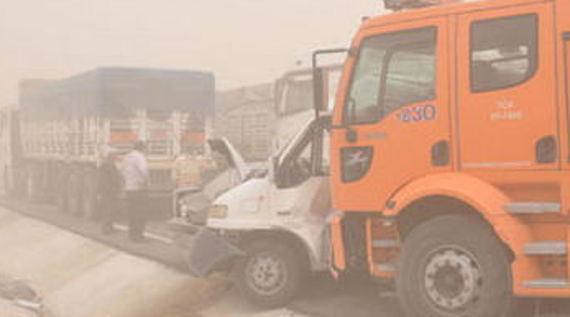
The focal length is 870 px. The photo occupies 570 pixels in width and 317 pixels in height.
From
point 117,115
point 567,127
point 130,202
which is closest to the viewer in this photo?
point 567,127

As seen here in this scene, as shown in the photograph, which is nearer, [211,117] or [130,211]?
[130,211]

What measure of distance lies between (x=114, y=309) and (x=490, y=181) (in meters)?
6.71

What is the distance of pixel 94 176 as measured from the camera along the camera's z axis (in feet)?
62.3

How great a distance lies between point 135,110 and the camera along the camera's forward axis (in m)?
18.6

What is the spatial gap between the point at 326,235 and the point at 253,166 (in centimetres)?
178

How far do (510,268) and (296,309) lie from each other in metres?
2.83

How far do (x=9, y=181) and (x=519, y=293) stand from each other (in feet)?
82.6

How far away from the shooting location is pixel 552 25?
6431 mm

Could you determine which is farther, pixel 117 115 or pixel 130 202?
pixel 117 115

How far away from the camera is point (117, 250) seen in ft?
47.4

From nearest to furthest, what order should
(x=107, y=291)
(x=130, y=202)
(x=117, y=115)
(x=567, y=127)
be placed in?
(x=567, y=127) → (x=107, y=291) → (x=130, y=202) → (x=117, y=115)

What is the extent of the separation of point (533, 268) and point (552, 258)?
0.18 metres

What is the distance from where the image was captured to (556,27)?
641 cm

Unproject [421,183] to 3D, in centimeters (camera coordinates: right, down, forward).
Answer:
(111, 20, 705)

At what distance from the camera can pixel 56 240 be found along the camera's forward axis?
17441mm

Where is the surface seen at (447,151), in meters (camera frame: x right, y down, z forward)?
(1.31, -0.05, 6.98)

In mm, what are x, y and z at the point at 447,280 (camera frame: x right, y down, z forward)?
(1309, 979, 6963)

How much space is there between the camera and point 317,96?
774 cm

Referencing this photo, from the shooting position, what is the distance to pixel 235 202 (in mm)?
9085

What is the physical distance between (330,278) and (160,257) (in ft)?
13.1

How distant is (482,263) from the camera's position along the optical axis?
6.74 metres

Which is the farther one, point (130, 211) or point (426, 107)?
point (130, 211)
